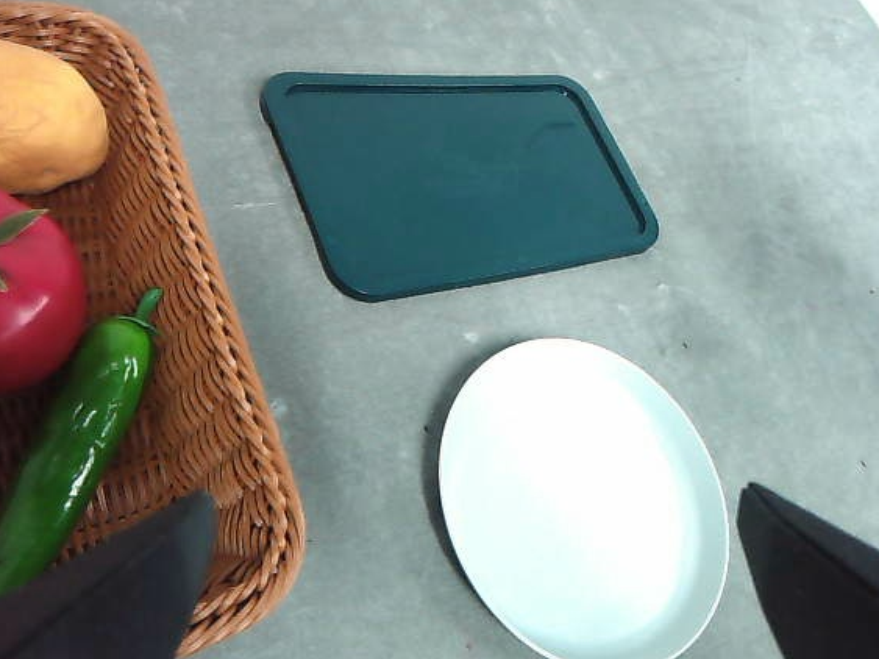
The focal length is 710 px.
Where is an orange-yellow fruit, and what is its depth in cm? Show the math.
Location: (39, 121)
Endpoints: (38, 50), (38, 192)
Size in the image = 192 - 50 = 142 px
True size ≈ 6.1 cm
Distance = focal length × true size / size in the image = 710 × 6.1 / 142 = 30.5 cm
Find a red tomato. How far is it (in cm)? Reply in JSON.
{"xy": [25, 328], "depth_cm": 26.1}
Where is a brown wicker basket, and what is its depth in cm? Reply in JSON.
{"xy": [203, 433], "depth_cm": 30.2}
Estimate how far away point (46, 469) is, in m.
0.27
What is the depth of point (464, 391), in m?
0.40
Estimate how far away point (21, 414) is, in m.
0.30
